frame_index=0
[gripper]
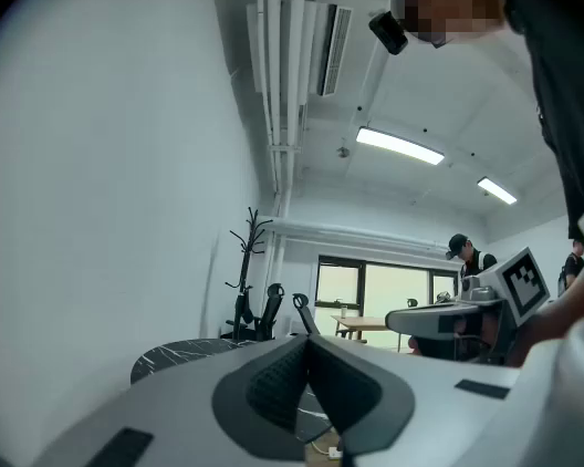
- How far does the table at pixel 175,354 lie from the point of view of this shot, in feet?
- 1.7 feet
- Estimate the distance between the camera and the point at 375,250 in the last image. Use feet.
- 9.0 feet
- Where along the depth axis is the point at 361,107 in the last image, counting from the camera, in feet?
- 6.2 feet
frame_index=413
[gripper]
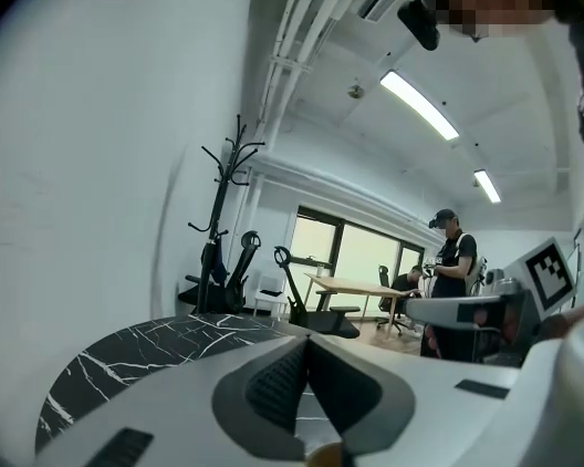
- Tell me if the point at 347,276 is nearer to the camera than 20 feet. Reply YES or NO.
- YES
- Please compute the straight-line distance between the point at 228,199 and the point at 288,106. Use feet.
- 5.6 feet
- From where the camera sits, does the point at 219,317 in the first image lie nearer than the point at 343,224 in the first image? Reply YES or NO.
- YES
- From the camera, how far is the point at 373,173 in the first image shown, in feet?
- 9.5 feet
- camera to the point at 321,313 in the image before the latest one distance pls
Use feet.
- 8.6 feet
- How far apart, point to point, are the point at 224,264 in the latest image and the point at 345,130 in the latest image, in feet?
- 9.3 feet
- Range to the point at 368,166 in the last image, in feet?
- 8.7 feet
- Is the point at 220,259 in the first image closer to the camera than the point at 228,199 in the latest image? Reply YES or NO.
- YES
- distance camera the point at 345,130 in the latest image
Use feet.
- 8.6 feet
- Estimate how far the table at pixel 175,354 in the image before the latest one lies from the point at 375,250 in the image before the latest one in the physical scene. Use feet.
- 9.9 feet
